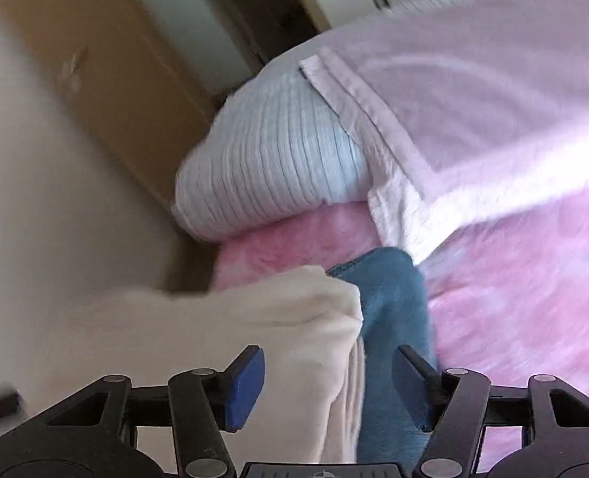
> Give the depth of pixel 55,267 relative to the camera.
1. 120 centimetres 2. 219 centimetres
1
> Find the depth of pixel 150,75.
1. 140 centimetres 2. 281 centimetres 3. 561 centimetres 4. 1123 centimetres
1
> what is distance of pixel 50,149 to the camera
1. 65 centimetres 2. 117 centimetres 3. 36 centimetres 4. 210 centimetres
2
> Pixel 199,114 farther than pixel 519,330 by?
1. 372 centimetres 2. 129 centimetres 3. 219 centimetres 4. 76 centimetres
2
> I want to know how far pixel 424,269 is from the camera.
1. 211 centimetres 2. 44 centimetres 3. 75 centimetres 4. 125 centimetres
2
